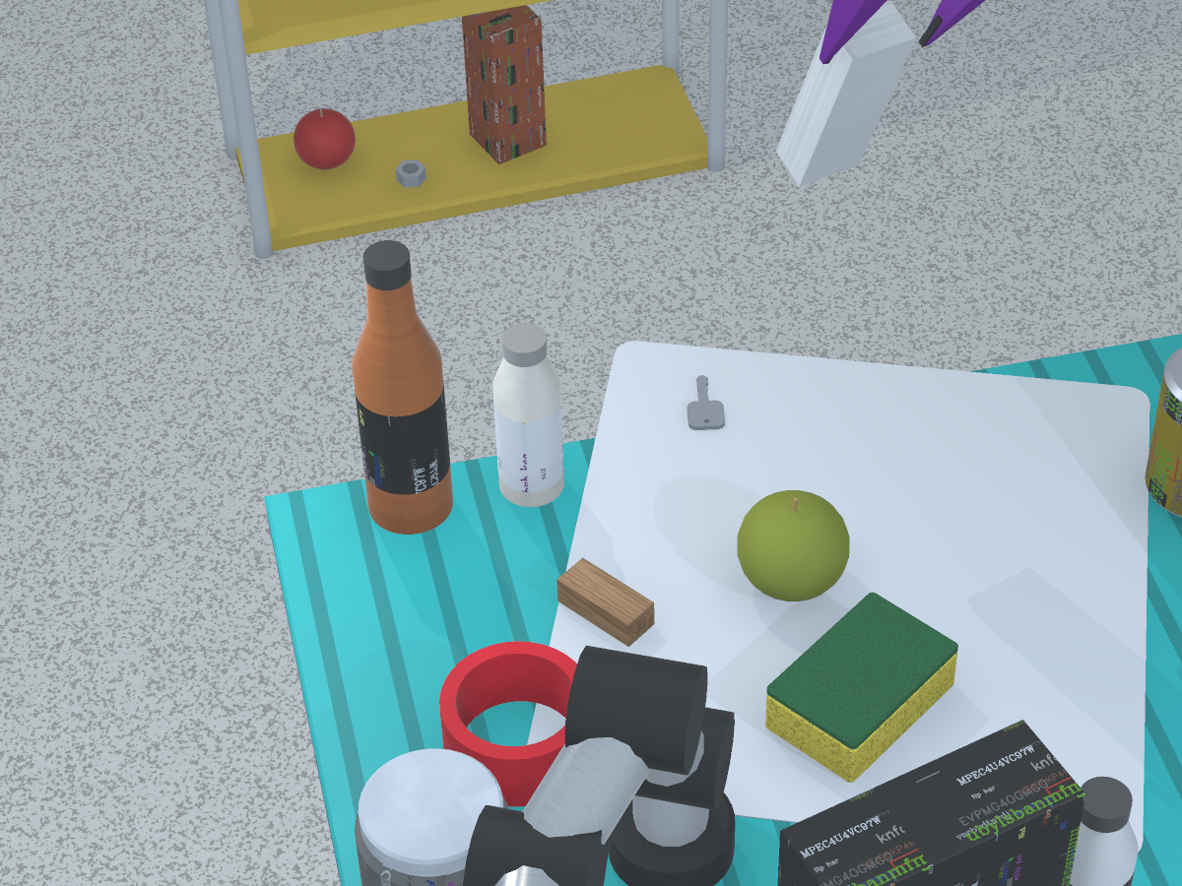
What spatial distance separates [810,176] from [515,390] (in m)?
0.25

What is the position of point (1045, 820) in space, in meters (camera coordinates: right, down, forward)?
(0.243, 0.202, 1.425)

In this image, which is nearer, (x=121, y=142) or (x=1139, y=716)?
(x=1139, y=716)

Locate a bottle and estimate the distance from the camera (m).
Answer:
(400, 402), 1.764 m

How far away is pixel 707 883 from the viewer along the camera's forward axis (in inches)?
64.04

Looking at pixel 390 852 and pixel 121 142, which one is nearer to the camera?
pixel 390 852

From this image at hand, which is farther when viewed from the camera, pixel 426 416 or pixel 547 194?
pixel 547 194

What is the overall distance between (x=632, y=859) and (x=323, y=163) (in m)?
1.79

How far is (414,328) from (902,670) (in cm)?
38.8

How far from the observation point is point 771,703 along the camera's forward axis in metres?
1.70

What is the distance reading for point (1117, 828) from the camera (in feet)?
4.92

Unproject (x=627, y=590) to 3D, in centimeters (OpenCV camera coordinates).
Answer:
(2.5, 9.9, 178.2)

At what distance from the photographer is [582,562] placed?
1.80 metres

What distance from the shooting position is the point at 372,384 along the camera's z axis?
5.771 feet

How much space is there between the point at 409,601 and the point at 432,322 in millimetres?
1338

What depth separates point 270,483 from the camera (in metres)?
2.94

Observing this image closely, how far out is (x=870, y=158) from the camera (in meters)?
3.32

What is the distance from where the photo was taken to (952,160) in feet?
10.88
